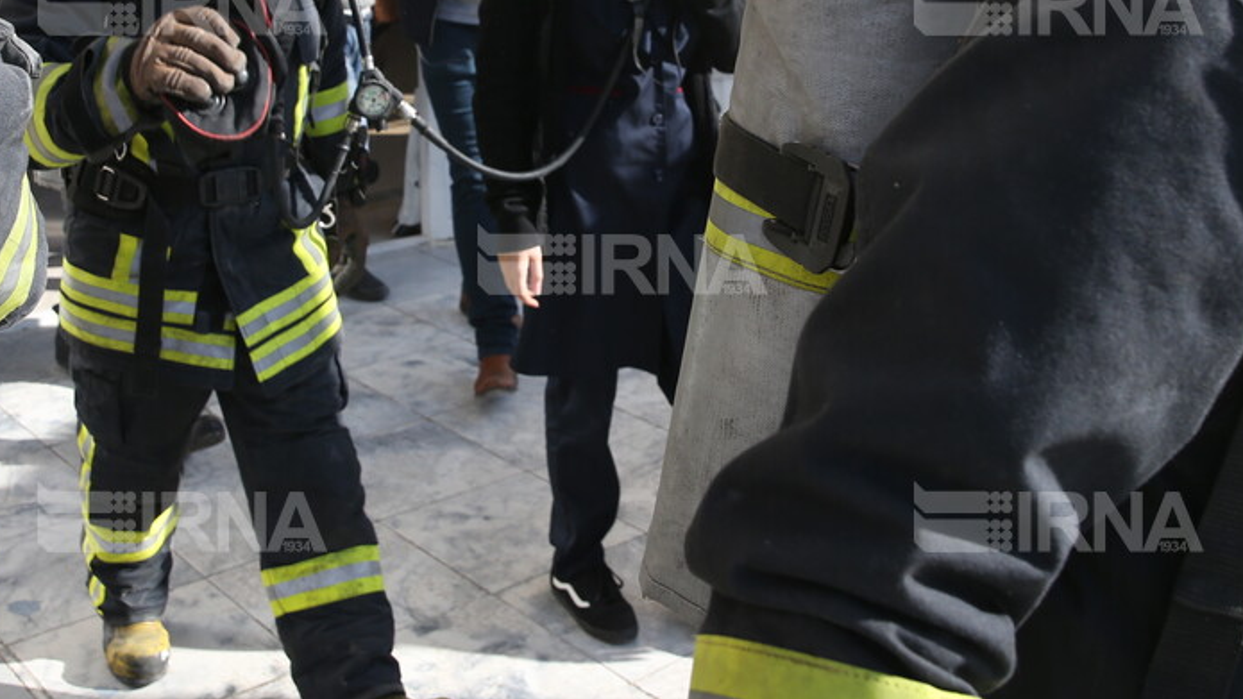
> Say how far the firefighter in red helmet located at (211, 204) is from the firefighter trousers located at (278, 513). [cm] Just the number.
49.0
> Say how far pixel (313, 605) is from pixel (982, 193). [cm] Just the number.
184.1
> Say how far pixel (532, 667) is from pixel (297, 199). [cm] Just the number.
89.5
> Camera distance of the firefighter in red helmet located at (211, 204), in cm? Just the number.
275.9
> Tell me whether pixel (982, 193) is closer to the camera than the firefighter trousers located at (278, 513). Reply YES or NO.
YES.
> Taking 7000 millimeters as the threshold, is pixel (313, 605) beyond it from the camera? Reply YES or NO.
NO.
